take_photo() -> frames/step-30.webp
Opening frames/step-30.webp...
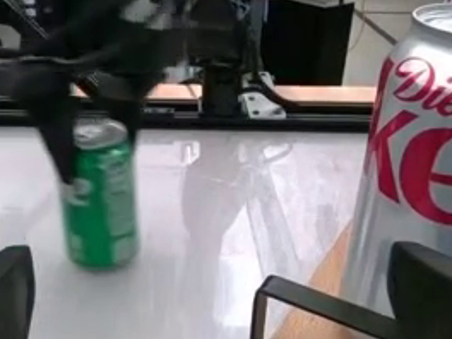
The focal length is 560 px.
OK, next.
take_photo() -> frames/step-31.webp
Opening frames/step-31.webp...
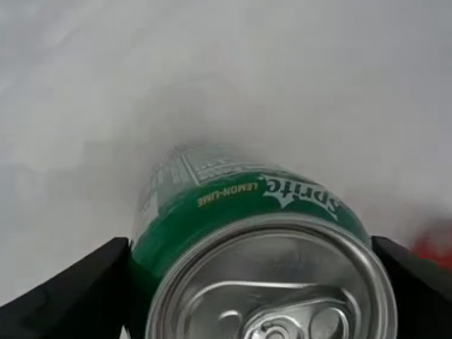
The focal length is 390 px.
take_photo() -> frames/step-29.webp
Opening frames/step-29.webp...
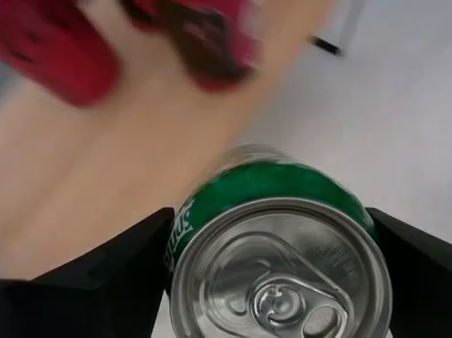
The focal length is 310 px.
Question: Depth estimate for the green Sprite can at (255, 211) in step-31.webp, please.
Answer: 0.085 meters

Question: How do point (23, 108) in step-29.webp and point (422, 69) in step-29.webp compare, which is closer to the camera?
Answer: point (23, 108) in step-29.webp

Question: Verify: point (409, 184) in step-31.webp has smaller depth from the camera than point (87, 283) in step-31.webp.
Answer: no

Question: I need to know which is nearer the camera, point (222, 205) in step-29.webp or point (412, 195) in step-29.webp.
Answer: point (222, 205) in step-29.webp

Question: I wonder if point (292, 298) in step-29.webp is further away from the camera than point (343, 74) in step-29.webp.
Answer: no

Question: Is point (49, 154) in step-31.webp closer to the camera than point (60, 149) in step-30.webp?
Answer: yes

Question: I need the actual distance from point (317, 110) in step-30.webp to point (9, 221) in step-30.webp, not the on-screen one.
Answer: 0.496 meters

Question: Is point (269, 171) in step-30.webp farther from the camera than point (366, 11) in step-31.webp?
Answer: yes

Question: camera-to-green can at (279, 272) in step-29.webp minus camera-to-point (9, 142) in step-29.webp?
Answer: -0.181 meters

